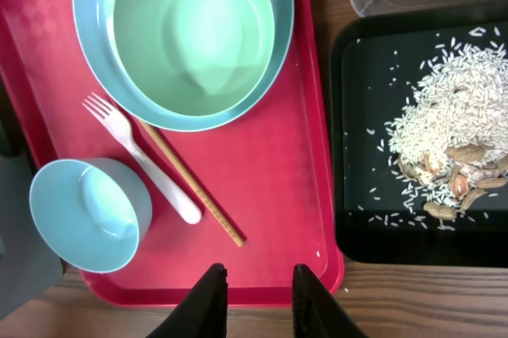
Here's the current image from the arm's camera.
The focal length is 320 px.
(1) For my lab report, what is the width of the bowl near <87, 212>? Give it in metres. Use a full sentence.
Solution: The true width of the bowl near <87, 212> is 0.117 metres.
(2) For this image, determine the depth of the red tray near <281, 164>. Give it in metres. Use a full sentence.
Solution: The red tray near <281, 164> sits 0.287 metres from the camera.
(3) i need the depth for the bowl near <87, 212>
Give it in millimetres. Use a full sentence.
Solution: The z-distance from the camera to the bowl near <87, 212> is 349 millimetres.
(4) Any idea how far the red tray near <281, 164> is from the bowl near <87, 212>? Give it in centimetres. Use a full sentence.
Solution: The distance from the red tray near <281, 164> to the bowl near <87, 212> is 22.7 centimetres.
